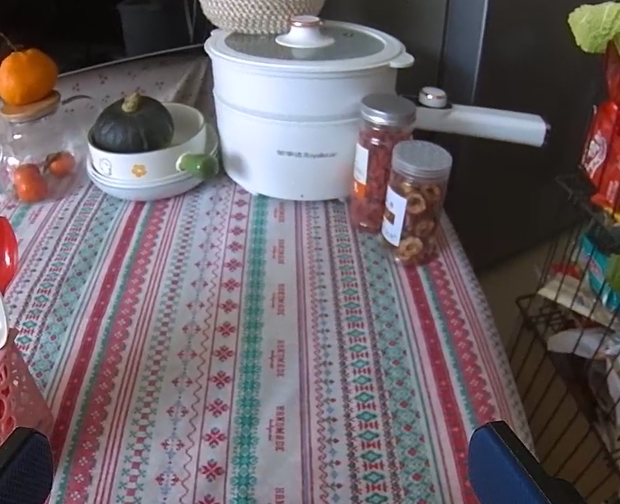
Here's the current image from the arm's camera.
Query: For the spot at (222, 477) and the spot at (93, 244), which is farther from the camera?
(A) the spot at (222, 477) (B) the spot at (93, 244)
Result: B
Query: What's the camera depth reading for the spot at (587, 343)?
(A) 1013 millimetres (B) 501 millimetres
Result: B
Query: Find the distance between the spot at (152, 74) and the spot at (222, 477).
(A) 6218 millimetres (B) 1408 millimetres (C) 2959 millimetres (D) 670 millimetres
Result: D
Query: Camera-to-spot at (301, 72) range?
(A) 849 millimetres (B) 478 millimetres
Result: B
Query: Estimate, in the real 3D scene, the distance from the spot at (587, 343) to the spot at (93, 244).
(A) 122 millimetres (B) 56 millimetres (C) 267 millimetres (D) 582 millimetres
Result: D
